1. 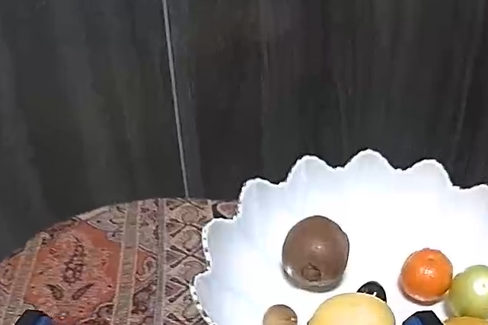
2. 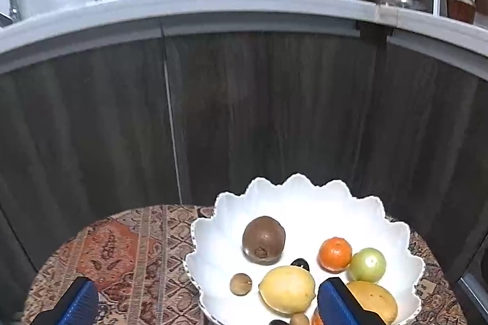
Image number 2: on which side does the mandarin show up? right
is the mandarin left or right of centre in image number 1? right
